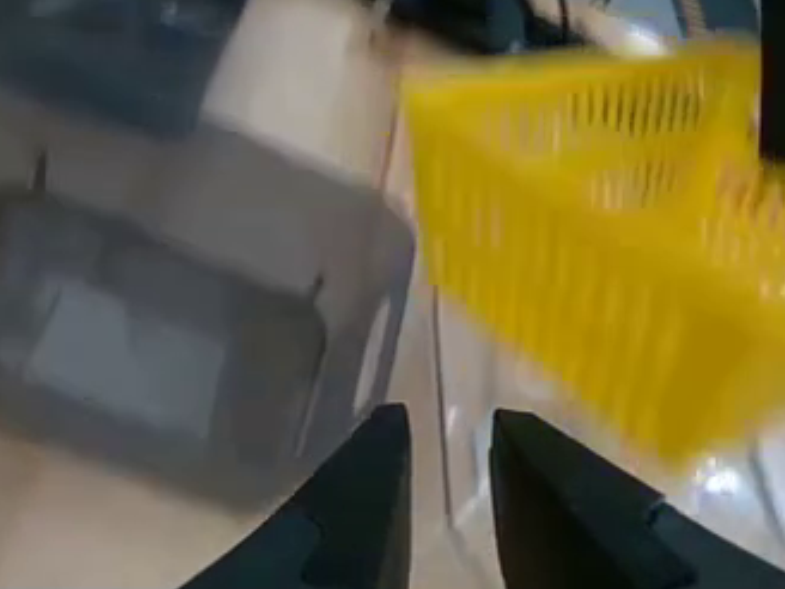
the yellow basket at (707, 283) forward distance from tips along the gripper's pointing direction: 0.045 meters
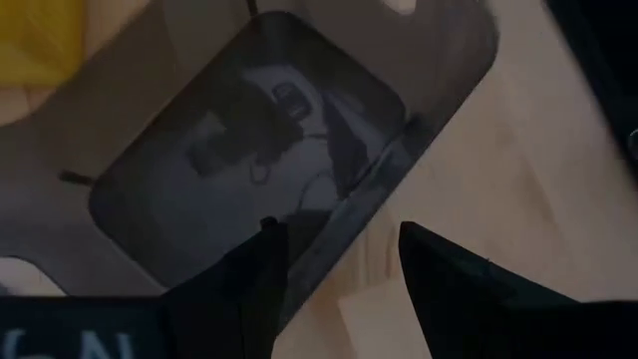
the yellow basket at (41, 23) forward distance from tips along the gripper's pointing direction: 0.089 meters
